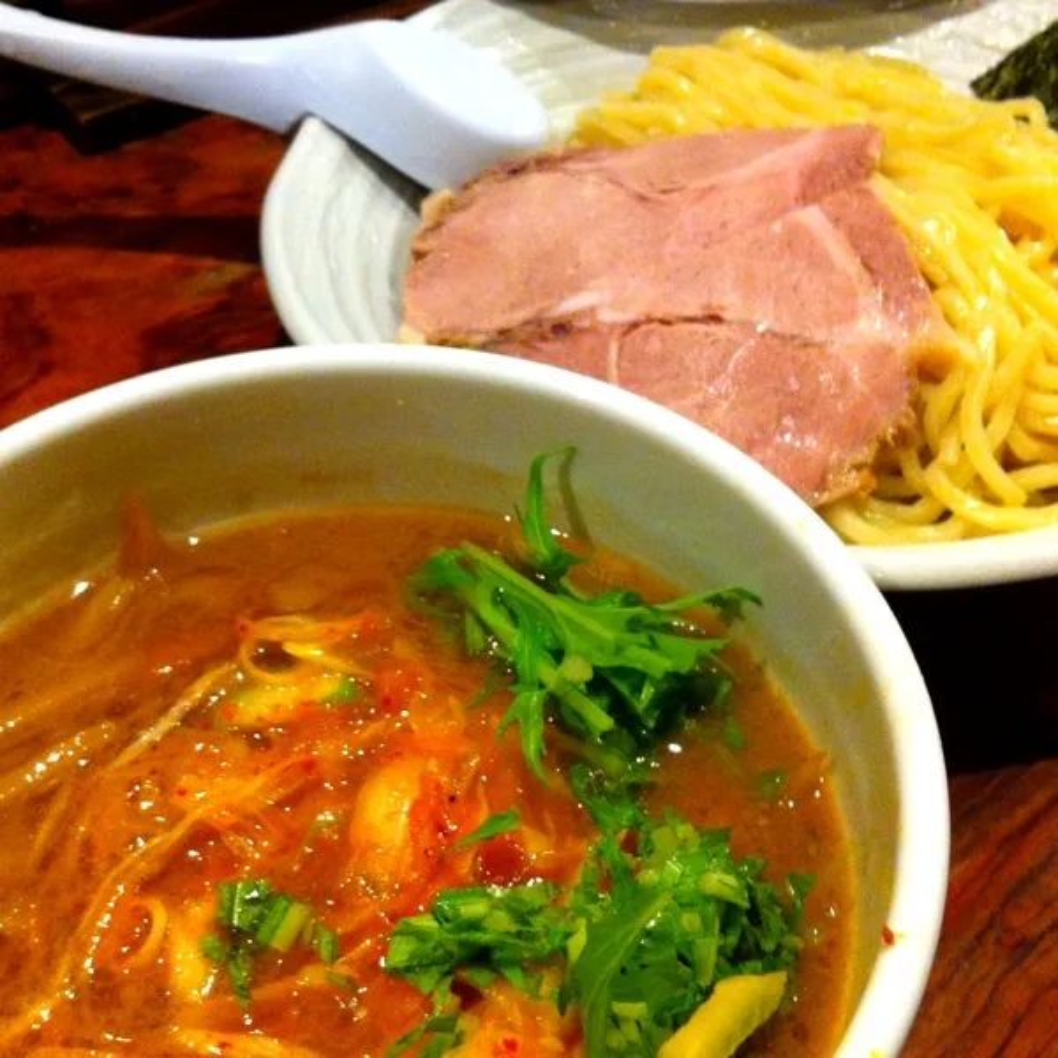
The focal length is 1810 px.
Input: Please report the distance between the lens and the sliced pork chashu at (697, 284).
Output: 36.8 cm
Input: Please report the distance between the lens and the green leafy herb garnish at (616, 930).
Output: 20.2 cm
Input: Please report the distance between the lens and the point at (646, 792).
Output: 23.0 cm
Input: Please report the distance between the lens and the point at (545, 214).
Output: 40.0 cm
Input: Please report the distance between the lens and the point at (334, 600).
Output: 25.3 cm
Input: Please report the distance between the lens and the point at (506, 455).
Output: 25.3 cm
